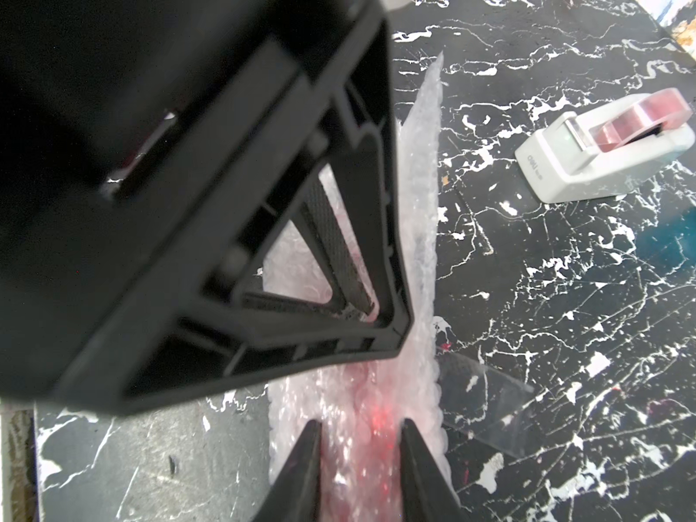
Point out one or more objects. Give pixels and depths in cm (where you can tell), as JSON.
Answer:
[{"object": "grey tape dispenser", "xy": [602, 148], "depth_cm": 19.9}, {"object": "red-pink wine bottle", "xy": [364, 406]}]

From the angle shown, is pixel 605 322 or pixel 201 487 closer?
pixel 201 487

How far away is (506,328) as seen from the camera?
0.18 metres

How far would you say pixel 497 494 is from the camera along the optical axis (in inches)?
5.64

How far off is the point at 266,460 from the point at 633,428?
0.21m

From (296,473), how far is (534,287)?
18.6cm

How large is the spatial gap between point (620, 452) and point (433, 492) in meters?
0.18

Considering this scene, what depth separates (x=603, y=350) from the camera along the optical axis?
0.18 m

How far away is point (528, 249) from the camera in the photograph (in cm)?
20.0

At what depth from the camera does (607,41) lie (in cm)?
32.0

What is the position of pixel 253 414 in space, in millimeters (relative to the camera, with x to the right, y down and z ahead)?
(-45, 68, 141)

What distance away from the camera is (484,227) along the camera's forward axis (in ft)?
0.66

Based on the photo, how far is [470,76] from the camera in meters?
0.26

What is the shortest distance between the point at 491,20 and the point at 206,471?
0.41 meters

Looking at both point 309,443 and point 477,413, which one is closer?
point 309,443

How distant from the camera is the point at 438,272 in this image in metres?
0.18

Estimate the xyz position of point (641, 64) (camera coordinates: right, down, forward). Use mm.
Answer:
(333, -207, 315)

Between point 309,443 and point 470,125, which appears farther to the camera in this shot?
point 470,125
